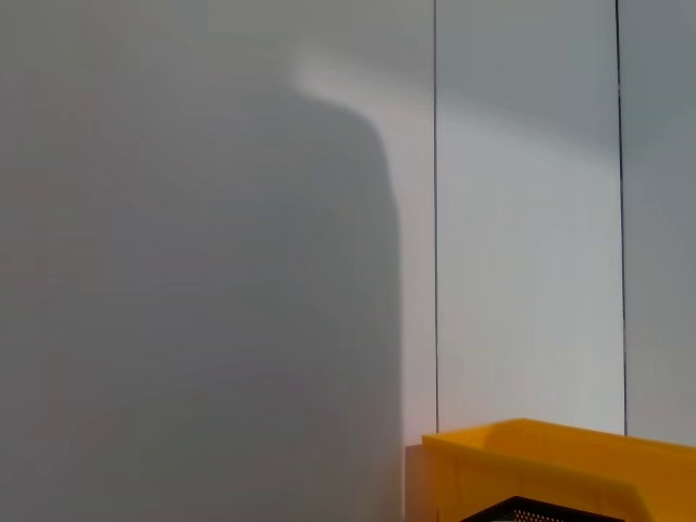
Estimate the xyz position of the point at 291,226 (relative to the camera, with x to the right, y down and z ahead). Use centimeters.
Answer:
(-3.7, -2.8, 50.3)

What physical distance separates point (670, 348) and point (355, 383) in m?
0.51

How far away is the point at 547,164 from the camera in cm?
77.1

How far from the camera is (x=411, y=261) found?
595 millimetres

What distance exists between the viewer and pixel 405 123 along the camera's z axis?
23.53 inches

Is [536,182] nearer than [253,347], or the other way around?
[253,347]

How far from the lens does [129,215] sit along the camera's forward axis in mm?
419

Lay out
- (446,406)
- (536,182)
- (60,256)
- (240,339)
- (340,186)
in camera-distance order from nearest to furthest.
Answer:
(60,256), (240,339), (340,186), (446,406), (536,182)

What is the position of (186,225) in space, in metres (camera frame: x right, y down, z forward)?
(-0.103, -0.026, 0.444)

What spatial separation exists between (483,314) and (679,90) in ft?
1.47

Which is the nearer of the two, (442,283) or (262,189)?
(262,189)

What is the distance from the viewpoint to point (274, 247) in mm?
492

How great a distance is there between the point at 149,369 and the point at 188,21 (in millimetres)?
234

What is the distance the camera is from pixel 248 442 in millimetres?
471

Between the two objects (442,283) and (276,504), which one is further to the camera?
(442,283)

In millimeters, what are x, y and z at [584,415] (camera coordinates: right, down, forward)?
(293, 184, 805)

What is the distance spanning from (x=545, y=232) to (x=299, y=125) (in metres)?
0.37

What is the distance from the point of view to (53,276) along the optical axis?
38.8cm

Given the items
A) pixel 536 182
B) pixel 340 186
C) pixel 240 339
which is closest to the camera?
pixel 240 339

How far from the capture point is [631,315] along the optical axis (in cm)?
88.6

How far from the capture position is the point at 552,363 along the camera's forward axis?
759 mm

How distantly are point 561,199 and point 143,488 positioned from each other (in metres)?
0.58

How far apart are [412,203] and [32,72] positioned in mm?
329
